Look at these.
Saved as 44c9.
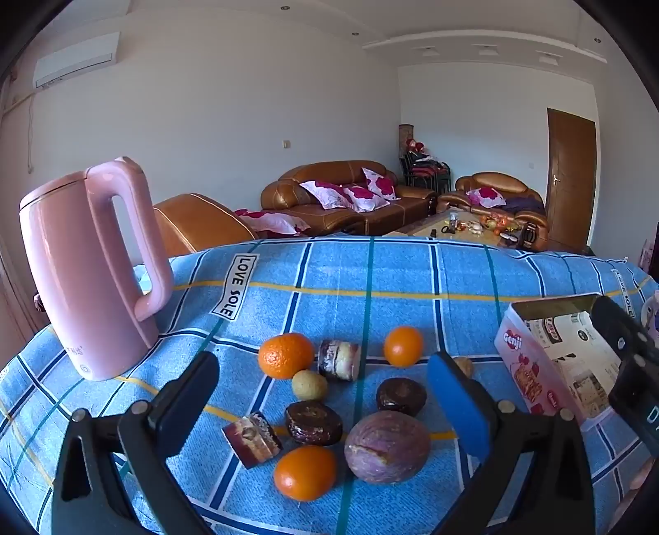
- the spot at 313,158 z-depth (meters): 2.7
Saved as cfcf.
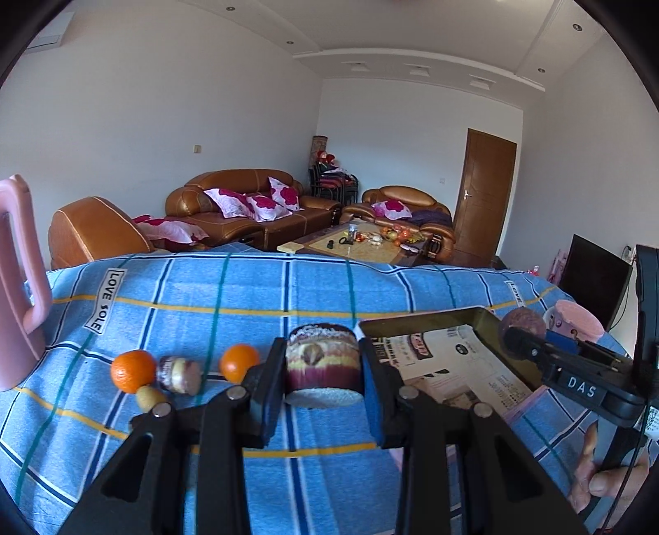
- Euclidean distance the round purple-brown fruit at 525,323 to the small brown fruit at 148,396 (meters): 0.3
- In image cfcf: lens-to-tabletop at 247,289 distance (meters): 0.3
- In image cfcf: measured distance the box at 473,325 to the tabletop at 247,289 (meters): 0.3
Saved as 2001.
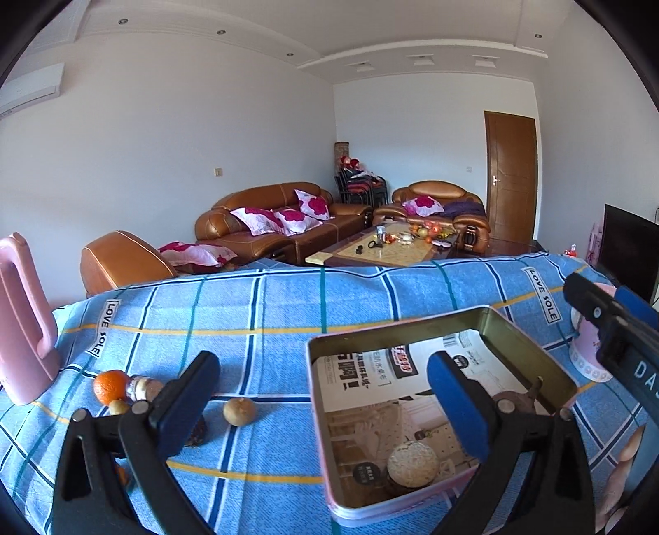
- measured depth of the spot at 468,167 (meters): 3.2
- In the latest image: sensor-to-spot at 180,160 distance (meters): 2.0
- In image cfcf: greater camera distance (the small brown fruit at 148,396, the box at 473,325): box
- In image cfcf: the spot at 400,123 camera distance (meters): 3.5
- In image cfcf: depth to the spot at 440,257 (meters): 3.0
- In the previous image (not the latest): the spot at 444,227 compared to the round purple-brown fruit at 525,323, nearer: round purple-brown fruit at 525,323
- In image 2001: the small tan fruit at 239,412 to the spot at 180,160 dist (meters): 2.6
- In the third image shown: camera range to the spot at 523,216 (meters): 3.0
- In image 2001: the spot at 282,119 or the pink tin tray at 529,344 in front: pink tin tray at 529,344
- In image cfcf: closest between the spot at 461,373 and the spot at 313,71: spot at 461,373
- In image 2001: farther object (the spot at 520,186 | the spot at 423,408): spot at 520,186
